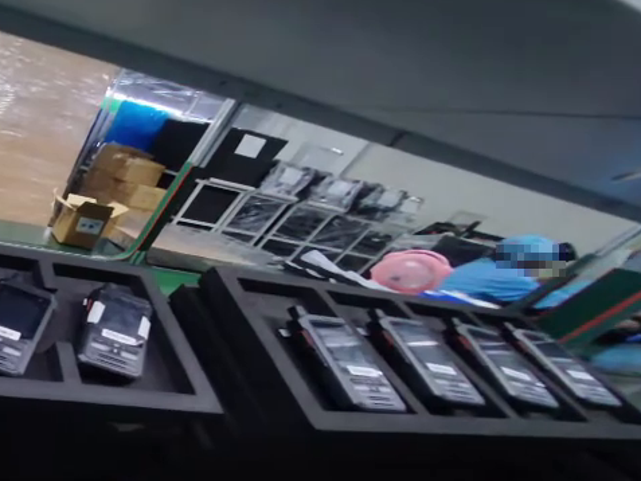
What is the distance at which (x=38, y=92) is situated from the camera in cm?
298.9

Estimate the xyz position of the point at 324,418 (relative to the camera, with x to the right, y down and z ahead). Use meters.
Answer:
(0.022, 0.172, 0.386)

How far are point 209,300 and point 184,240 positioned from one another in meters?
1.234

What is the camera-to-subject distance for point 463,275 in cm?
367.8

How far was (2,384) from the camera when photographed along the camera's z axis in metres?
0.230

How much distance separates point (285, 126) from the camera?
258.17 inches

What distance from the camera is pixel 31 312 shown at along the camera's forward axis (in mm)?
305

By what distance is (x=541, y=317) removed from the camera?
2.768ft

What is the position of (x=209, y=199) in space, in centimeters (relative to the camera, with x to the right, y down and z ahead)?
(-75.3, -58.1, 455.2)

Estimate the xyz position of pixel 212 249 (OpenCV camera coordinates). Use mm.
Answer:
(-273, 5, 1768)

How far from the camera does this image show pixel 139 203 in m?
3.778

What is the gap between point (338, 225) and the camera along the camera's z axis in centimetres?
577.9

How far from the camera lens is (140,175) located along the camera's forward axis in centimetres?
384.1
